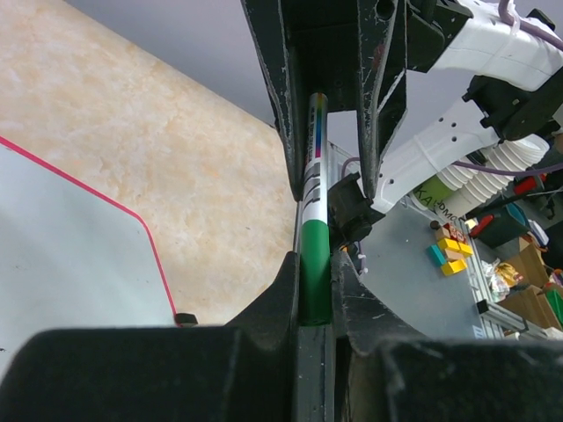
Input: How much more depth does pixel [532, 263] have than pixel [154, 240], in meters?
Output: 2.225 meters.
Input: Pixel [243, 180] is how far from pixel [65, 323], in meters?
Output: 0.432 meters.
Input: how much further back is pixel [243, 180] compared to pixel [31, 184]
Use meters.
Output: 0.373 meters.
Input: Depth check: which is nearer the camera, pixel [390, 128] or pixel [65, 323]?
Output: Pixel [390, 128].
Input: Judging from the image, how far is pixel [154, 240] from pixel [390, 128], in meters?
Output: 0.384 meters.
